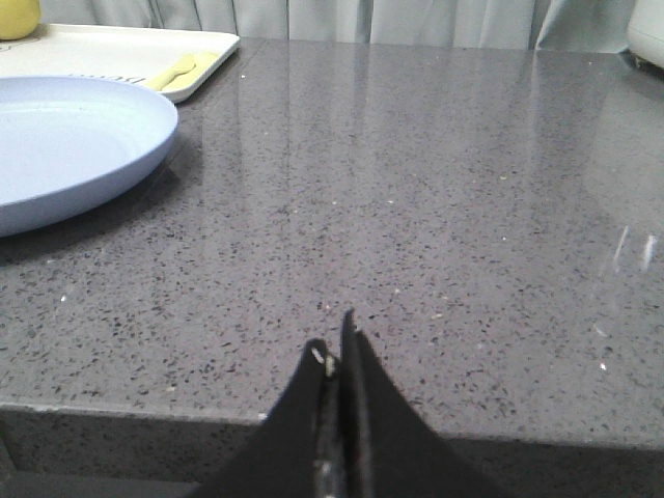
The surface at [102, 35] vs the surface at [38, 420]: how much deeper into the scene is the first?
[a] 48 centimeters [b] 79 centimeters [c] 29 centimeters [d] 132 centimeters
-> a
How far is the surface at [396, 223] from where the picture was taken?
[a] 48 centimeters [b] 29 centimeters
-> b
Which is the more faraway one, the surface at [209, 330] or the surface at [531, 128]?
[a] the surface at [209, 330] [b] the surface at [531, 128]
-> b
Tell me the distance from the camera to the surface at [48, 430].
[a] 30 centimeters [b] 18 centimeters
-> b
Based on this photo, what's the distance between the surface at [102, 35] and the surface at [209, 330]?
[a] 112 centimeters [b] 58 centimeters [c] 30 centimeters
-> b
